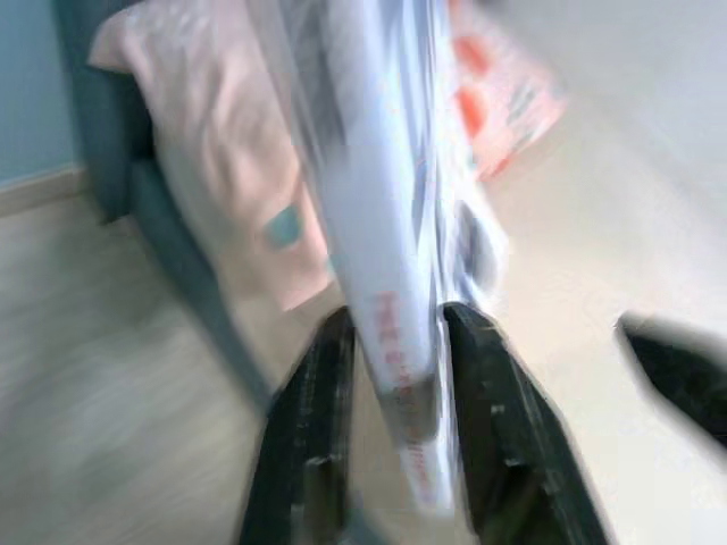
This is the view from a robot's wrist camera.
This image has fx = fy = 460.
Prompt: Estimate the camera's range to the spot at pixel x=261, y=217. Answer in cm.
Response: Around 43.0cm.

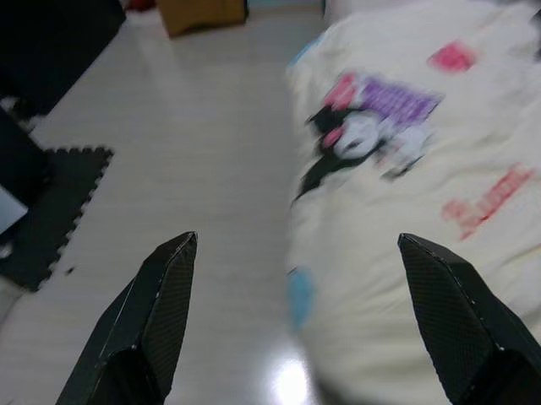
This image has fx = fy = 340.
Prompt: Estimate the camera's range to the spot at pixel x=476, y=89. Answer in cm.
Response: Around 50.3cm.

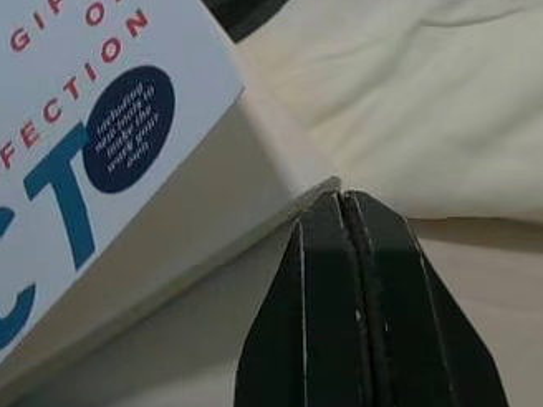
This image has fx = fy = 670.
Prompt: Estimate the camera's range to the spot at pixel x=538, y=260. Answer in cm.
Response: Around 20.5cm.

